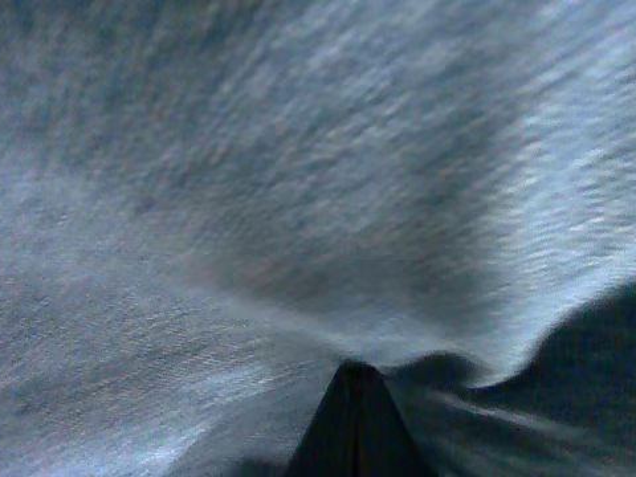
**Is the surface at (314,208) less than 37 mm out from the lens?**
nope

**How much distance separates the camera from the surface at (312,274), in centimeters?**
Its depth is about 9.9 cm.

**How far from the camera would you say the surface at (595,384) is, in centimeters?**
The depth is 10.9 cm.

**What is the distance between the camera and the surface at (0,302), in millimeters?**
Estimated at 96 mm.

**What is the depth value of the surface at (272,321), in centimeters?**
It's roughly 10.6 cm from the lens.

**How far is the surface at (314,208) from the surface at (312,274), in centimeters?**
Somewhere around 1.7 cm.

